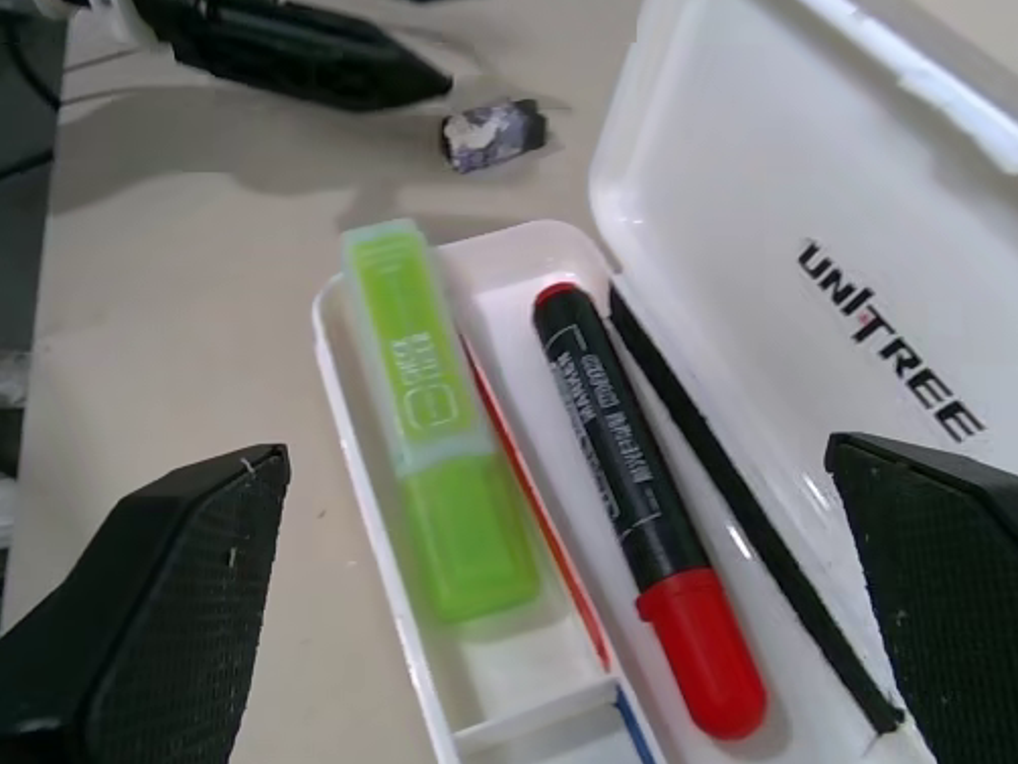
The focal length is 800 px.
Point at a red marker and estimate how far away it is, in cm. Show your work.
Position in the image: (684, 606)
Edge pixels: (615, 526), (680, 496)
Apparent span = √((680 - 615)² + (526 - 496)²) = 72 px
Real span ≈ 1.7 cm
Distance = focal length × real span / apparent span = 800 × 1.7 / 72 = 18.9 cm
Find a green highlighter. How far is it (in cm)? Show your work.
Position in the image: (463, 505)
Edge pixels: (386, 431), (480, 406)
Apparent span = √((480 - 386)² + (431 - 406)²) = 97 px
Real span ≈ 2.5 cm
Distance = focal length × real span / apparent span = 800 × 2.5 / 97 = 20.6 cm
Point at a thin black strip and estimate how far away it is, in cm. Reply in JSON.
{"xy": [883, 714], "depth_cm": 16.5}
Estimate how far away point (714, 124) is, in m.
0.21
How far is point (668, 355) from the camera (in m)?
0.23
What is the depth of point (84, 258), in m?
0.29
